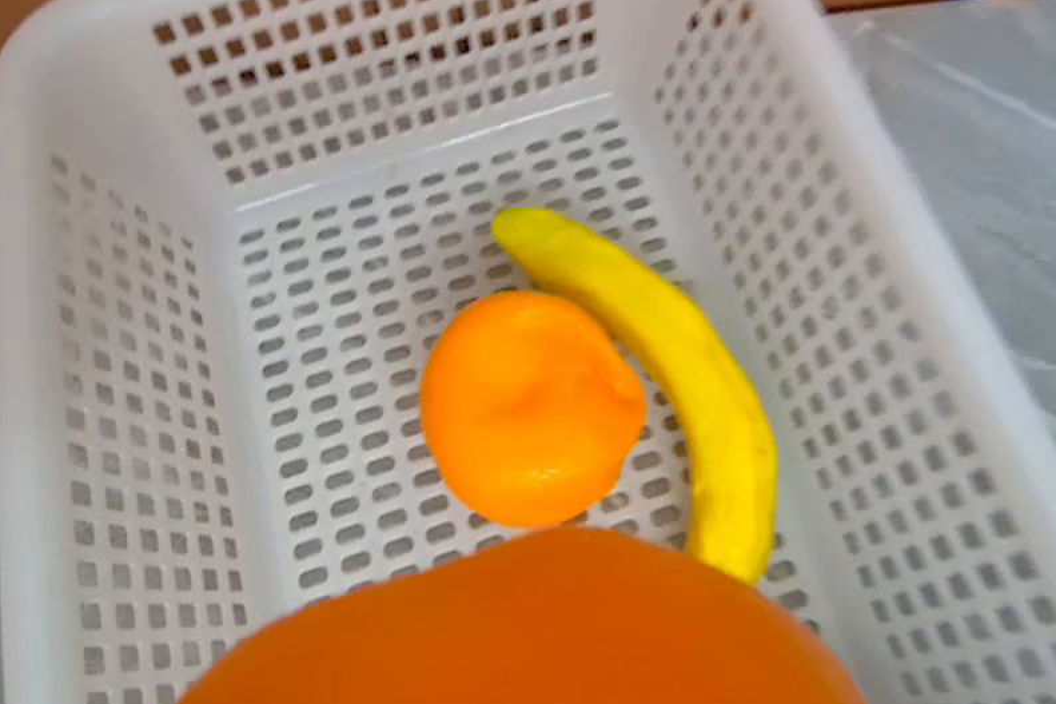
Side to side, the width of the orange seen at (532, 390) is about 0.070 m.
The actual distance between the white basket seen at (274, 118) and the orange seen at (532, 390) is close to 0.153 m.
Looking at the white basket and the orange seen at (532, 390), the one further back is the white basket.
